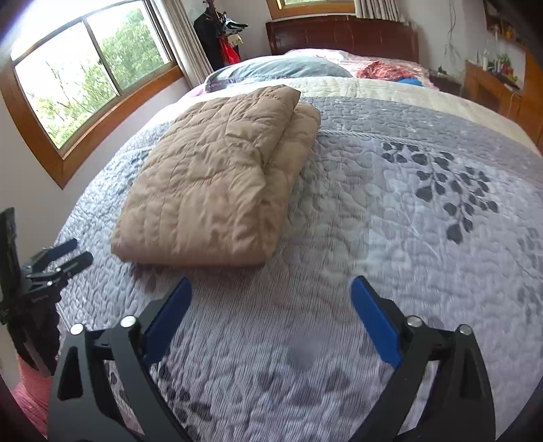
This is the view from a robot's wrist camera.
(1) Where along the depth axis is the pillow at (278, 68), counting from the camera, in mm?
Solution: 751 mm.
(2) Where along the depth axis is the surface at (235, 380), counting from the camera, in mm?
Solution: 145 mm.
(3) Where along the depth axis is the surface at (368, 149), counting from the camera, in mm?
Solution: 270 mm.
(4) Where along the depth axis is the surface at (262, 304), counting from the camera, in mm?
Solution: 182 mm.
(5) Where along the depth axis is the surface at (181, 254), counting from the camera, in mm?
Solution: 165 mm.
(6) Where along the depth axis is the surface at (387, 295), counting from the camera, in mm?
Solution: 158 mm.
